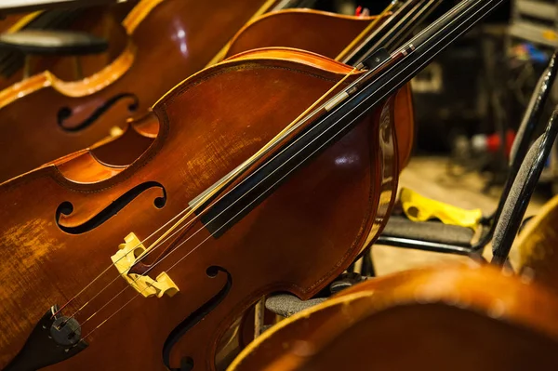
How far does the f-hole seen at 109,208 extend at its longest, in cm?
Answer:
23 cm
